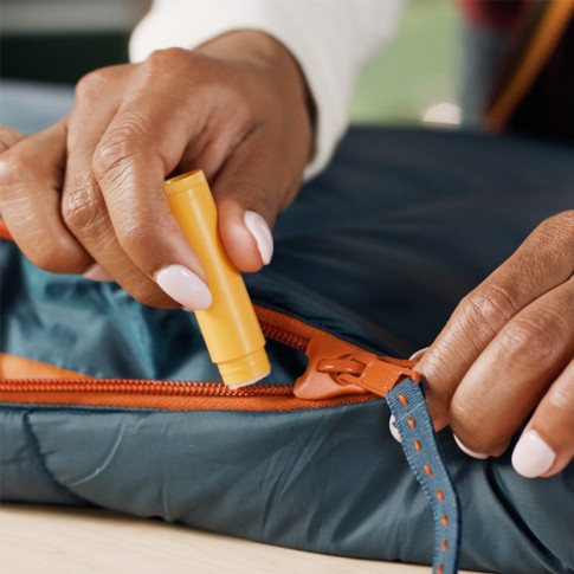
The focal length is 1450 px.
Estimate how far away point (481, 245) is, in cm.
49.7
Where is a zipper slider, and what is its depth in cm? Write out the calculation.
Location: (348, 371)
Edges: (305, 371), (419, 374)
Size in the image = √((419 − 305)² + (374 − 371)²) = 114 px
Real size ≈ 3.1 cm
Depth = focal length × real size / size in the image = 1450 × 3.1 / 114 = 39.4 cm
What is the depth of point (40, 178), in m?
0.44
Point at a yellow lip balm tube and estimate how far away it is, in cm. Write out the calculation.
Location: (224, 287)
Edges: (184, 175), (250, 384)
Size in the image = √((250 − 184)² + (384 − 175)²) = 219 px
Real size ≈ 6.1 cm
Depth = focal length × real size / size in the image = 1450 × 6.1 / 219 = 40.4 cm
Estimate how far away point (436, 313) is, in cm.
44.1
